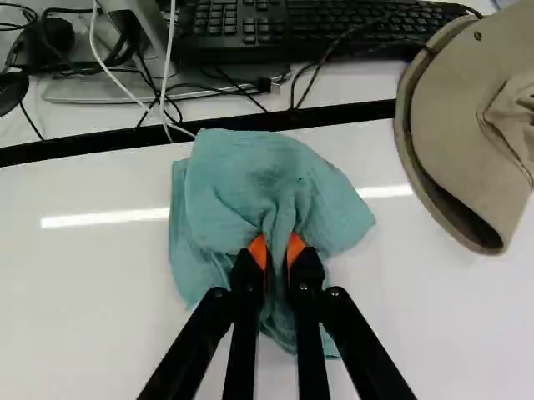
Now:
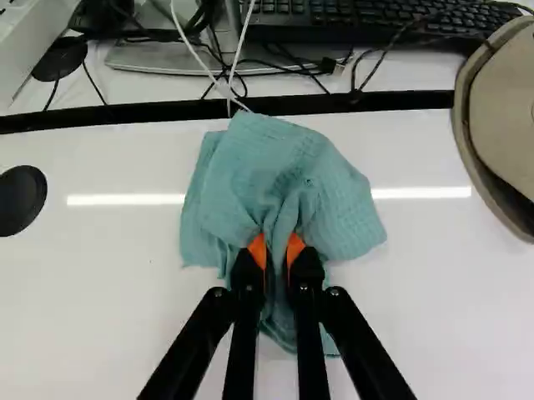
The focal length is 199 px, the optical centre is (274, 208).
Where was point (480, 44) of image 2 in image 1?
[419, 49]
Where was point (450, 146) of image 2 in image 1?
[393, 156]
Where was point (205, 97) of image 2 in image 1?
[141, 124]
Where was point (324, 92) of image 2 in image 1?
[262, 111]
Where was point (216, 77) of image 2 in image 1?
[150, 103]
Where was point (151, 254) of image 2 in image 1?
[84, 295]
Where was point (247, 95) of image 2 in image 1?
[183, 119]
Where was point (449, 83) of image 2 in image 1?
[389, 93]
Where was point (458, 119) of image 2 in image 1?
[400, 128]
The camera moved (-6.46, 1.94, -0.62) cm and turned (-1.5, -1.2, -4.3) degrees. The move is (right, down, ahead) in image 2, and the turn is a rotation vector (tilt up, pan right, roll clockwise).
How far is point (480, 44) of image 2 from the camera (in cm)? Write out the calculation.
Match in image 1: (419, 49)
Lens distortion: too large to triangulate
Depth by eye ≈ 25.3 cm
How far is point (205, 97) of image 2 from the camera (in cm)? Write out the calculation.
Match in image 1: (141, 124)
Lens distortion: small
Corrected for the turn = (141, 124) rotated by (1.5, 1.2, 4.3) degrees = (152, 109)
Disparity in x = 152 − 205 = -53 px
Pixels from centre = 152 − 274 = -122 px
Depth = (focal length × move right − pixels from centre × move ahead) ÷ disparity = (199 × (-6.46) − (-122) × (-0.62)) ÷ (-53) = (-1285.54 − 75.64) ÷ (-53) = -1361.18 ÷ (-53) = 25.7 cm
